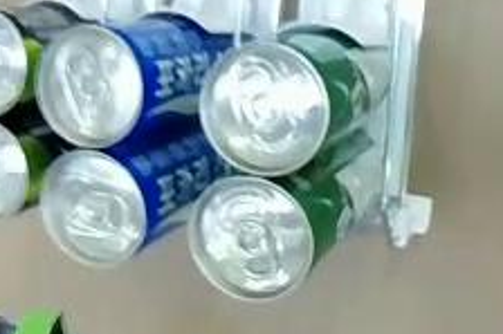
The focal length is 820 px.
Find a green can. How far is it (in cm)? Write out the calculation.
Pixel: (284, 97)
Opposite edges: (258, 42), (333, 142)
Size in pixels = √((333 − 258)² + (142 − 42)²) = 125 px
True size ≈ 4.7 cm
Depth = focal length × true size ÷ size in pixels = 820 × 4.7 ÷ 125 = 30.8 cm
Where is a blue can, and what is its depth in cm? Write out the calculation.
Pixel: (115, 81)
Opposite edges: (127, 22), (145, 137)
Size in pixels = √((145 − 127)² + (137 − 22)²) = 116 px
True size ≈ 4.9 cm
Depth = focal length × true size ÷ size in pixels = 820 × 4.9 ÷ 116 = 34.6 cm
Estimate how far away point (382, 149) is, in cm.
42.8
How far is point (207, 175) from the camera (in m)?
0.386
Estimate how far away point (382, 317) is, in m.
0.450
